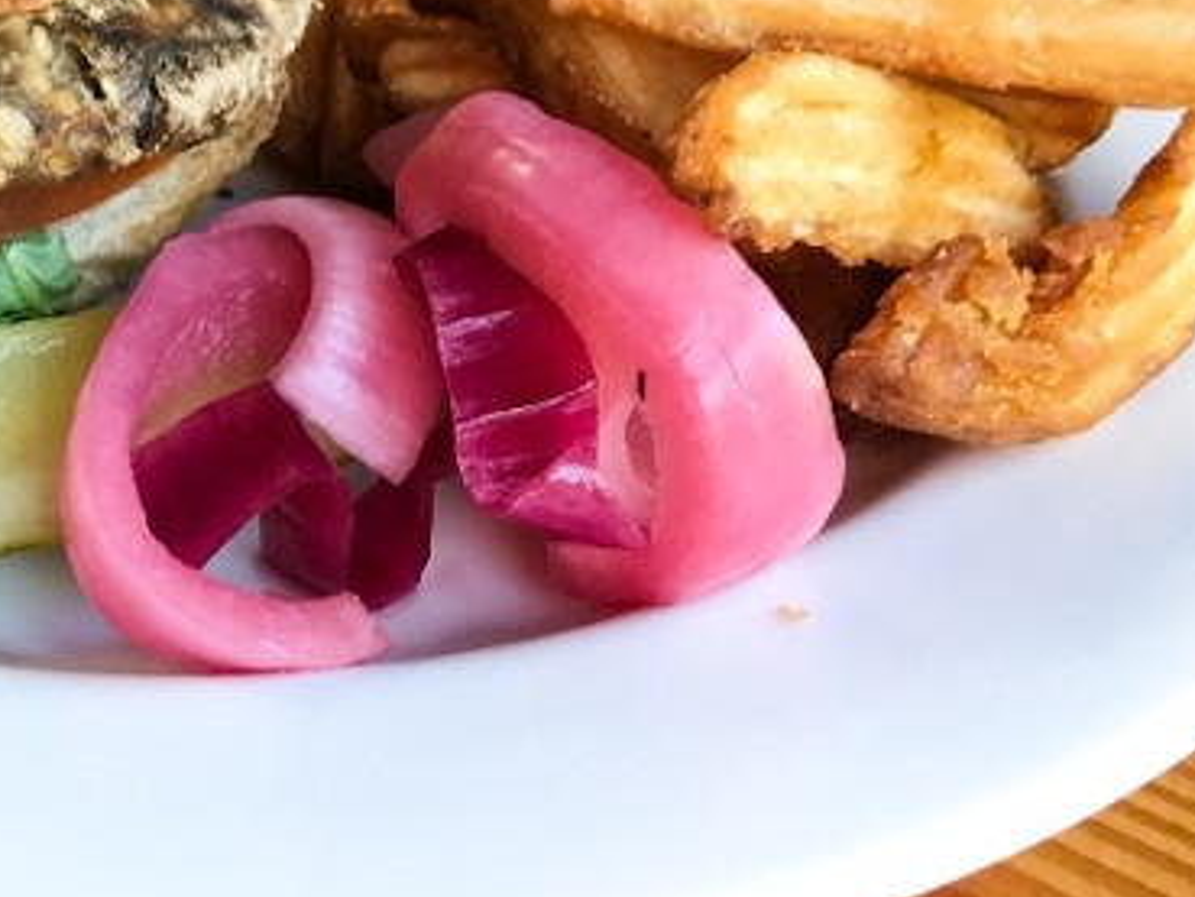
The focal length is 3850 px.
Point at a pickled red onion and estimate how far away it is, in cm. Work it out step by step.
Position in the image: (649, 344)
Edge pixels: (480, 98), (778, 552)
Span in the image = √((778 - 480)² + (552 - 98)²) = 543 px
Real span ≈ 5.1 cm
Depth = focal length × real span / span in the image = 3850 × 5.1 / 543 = 36.2 cm
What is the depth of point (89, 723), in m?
0.338
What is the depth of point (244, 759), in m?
0.333
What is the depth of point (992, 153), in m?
0.376
